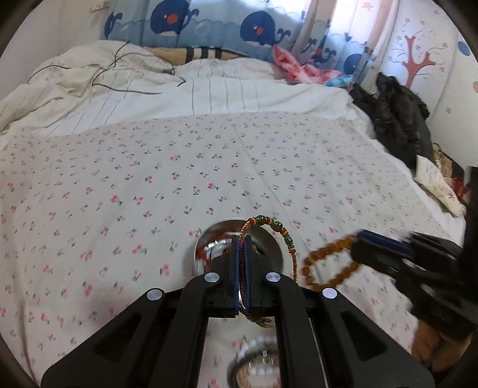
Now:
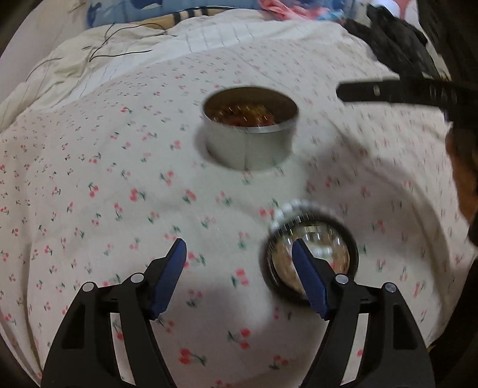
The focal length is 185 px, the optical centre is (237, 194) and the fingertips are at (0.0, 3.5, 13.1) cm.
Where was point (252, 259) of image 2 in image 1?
[222, 375]
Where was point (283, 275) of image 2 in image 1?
[242, 386]
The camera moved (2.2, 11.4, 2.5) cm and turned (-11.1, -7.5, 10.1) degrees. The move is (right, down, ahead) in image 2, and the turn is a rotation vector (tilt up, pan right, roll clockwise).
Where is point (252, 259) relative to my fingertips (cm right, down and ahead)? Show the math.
Same point in image 1: (222, 375)
Lens distortion: too large to triangulate
Depth ≈ 13.3 cm
Right of the camera ≈ 1.2 cm
Down from the camera ≈ 5.0 cm
Offset = (right, down, depth) − fingertips = (1.2, 5.0, 13.3) − (0.0, 3.5, 13.1) = (1.2, 1.5, 0.2) cm
Would closing now pinch that exact spot? maybe
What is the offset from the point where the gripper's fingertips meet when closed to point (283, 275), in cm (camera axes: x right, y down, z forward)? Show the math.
Same point in image 1: (242, 386)
Lens distortion: too large to triangulate
Depth ≈ 12.1 cm
Right of the camera ≈ 3.3 cm
Down from the camera ≈ 5.8 cm
Offset = (right, down, depth) − fingertips = (3.3, 5.8, 12.1) − (0.0, 3.5, 13.1) = (3.3, 2.3, -1.0) cm
Would closing now pinch that exact spot? no
